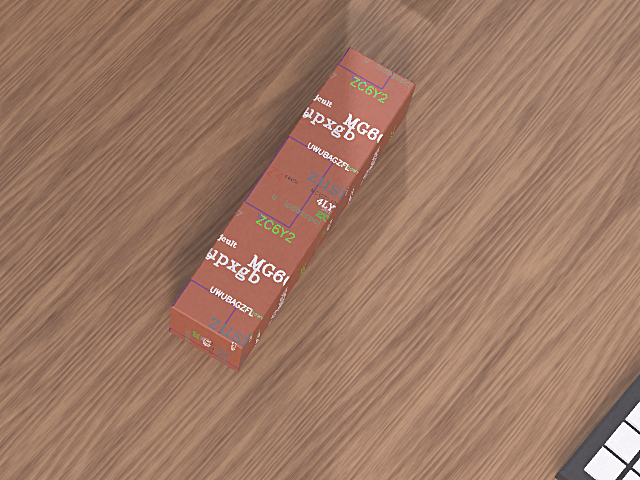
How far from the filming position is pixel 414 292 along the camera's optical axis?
3.288ft

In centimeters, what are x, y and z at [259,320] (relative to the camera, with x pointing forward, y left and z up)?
(94.5, 3.2, -4.3)

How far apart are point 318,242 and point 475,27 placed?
0.595ft

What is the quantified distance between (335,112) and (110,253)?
148mm

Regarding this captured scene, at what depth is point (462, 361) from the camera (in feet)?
3.244

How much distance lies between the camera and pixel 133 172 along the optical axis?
1.013 meters

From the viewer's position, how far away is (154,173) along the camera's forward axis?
101.5 cm

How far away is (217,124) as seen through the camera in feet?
3.384

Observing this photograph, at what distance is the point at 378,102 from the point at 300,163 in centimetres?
6.0

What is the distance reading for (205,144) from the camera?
3.364 ft

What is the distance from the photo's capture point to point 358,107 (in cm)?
100.3

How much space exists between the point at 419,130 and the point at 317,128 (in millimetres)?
77

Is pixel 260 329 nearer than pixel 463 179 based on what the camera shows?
Yes

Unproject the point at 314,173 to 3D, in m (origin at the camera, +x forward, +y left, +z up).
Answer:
(0.983, 0.003, 0.037)

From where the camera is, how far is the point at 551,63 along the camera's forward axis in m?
1.072

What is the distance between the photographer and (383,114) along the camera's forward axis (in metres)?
1.003

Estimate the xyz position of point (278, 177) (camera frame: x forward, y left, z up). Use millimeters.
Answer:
(980, 23, 34)

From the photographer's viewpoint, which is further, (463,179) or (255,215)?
(463,179)

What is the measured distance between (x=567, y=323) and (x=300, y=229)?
162mm

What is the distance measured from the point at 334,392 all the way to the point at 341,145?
0.448 feet
